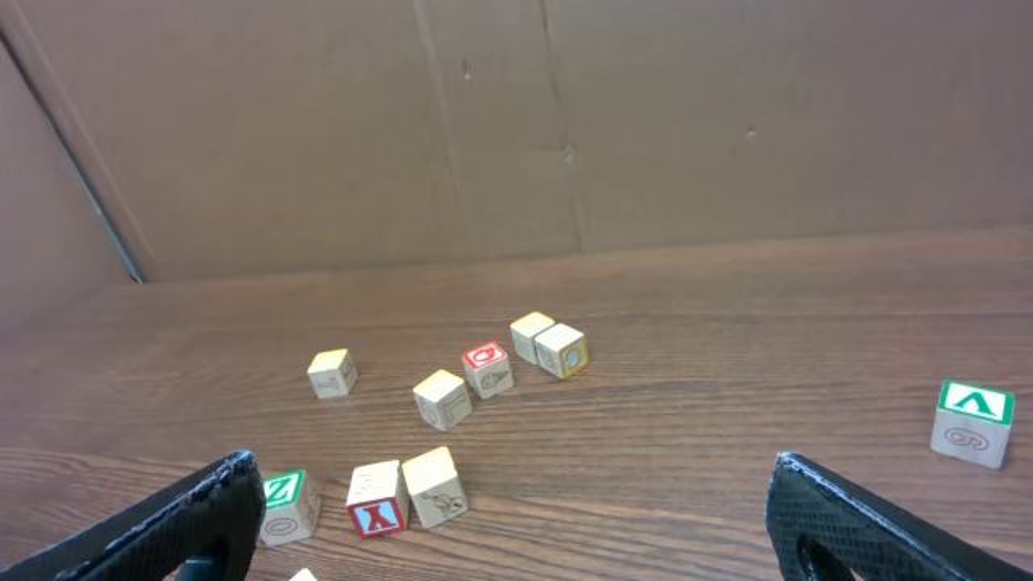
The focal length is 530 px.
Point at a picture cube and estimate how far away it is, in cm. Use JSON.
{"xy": [443, 397], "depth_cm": 38.7}
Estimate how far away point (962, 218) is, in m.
0.505
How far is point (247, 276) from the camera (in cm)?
86.4
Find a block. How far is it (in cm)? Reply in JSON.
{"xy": [974, 409], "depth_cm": 27.5}
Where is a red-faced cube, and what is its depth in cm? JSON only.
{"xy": [486, 360], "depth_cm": 41.7}
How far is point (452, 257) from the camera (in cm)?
70.8
